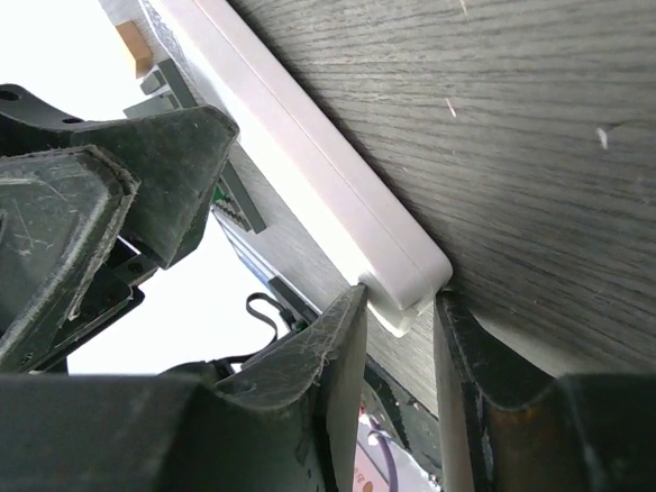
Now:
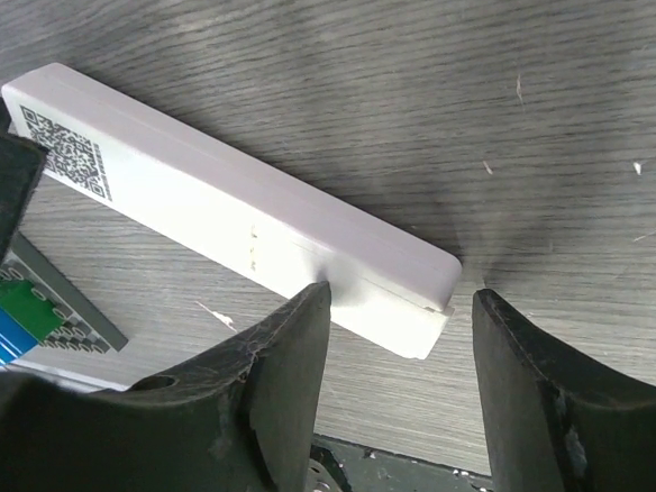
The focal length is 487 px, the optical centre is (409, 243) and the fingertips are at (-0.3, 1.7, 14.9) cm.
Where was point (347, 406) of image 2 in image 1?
[396, 350]
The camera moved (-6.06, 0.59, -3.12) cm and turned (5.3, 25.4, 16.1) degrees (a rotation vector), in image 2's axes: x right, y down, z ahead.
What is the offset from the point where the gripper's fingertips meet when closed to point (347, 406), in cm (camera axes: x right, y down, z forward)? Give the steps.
Match in image 1: (396, 350)
Lens distortion: small
Without the rotation = (396, 350) rotated by (-5.3, -25.4, -16.1) degrees = (205, 445)
Disparity in x = 205 - 347 = -142 px
Pixels from centre = 205 - 409 = -204 px
Depth = (focal length · move right - pixels from centre · move ahead) / disparity = (487 · (-6.06) - (-204) · (-3.12)) / (-142) = (-2951.22 - 636.48) / (-142) = -3587.7 / (-142) = 25.3 cm
Right of the camera = (x - centre x) · depth / focal length = (347 - 409) · 25.3 / 487 = -3.2 cm
Down from the camera = (y - centre y) · depth / focal length = (406 - 243) · 25.3 / 487 = 8.5 cm
From the fingertips = (right, down, depth) - fingertips = (-3.2, 8.5, 25.3) - (-0.3, 1.7, 14.9) = (-2.9, 6.8, 10.4) cm
Would closing now pinch that exact spot? no
